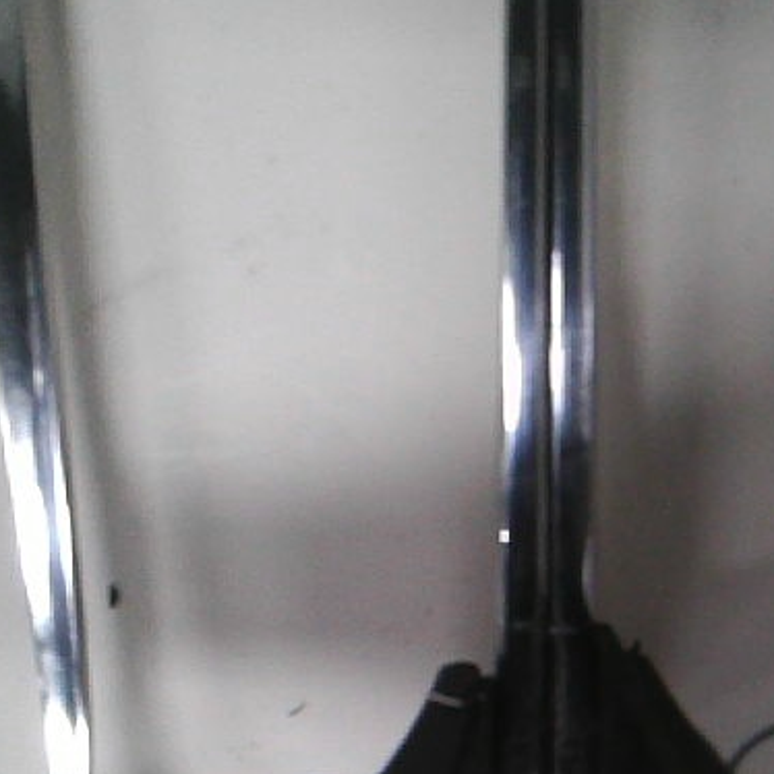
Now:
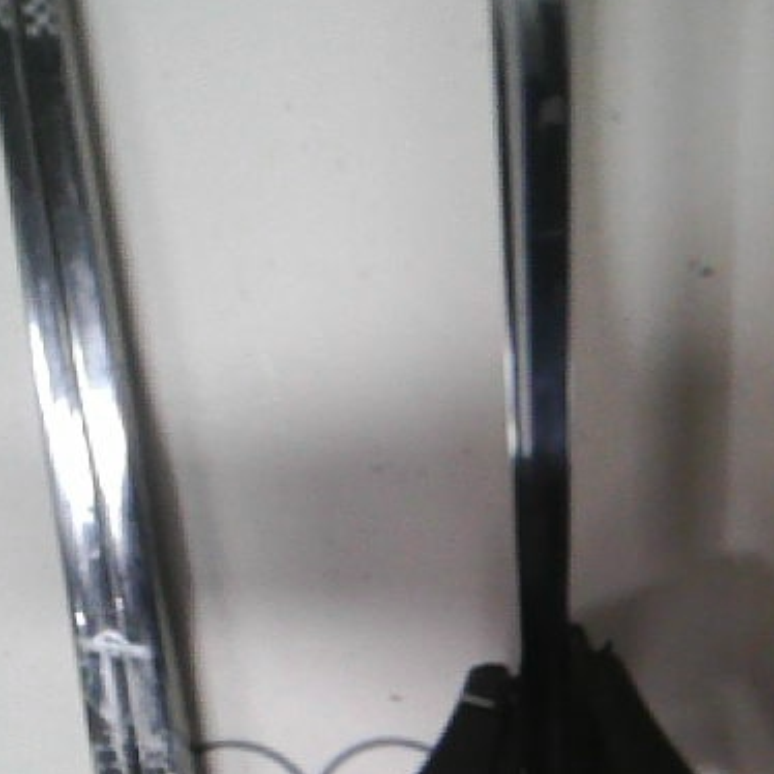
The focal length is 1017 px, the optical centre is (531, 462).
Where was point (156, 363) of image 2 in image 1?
[643, 313]
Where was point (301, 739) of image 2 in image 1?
[721, 717]
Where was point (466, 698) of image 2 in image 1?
on the gripper
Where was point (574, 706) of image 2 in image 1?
on the gripper
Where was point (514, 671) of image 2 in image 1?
on the gripper
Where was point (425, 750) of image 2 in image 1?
out of view
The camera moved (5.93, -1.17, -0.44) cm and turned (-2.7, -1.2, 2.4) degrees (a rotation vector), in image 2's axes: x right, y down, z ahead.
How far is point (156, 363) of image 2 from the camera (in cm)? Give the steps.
Same point in image 1: (643, 313)
Lens distortion: small
With the camera's turn undone = (643, 313) rotated by (2.7, 1.2, -2.4) degrees = (658, 258)
Disparity in x = 658 - 156 = 502 px
Pixels from centre = 658 - 531 = 127 px
Depth = (focal length * move right - pixels from centre * move ahead) / disparity = (1017 * 5.93 - 127 * (-0.44)) / 502 = (6030.81 - (-55.88)) / 502 = 6086.69 / 502 = 12.1 cm
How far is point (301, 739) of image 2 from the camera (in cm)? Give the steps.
Same point in image 1: (721, 717)
Lens distortion: small
With the camera's turn undone = (721, 717) rotated by (2.7, 1.2, -2.4) degrees = (750, 659)
Disparity in x = 750 - 301 = 449 px
Pixels from centre = 750 - 531 = 219 px
Depth = (focal length * move right - pixels from centre * move ahead) / disparity = (1017 * 5.93 - 219 * (-0.44)) / 449 = (6030.81 - (-96.36)) / 449 = 6127.17 / 449 = 13.6 cm
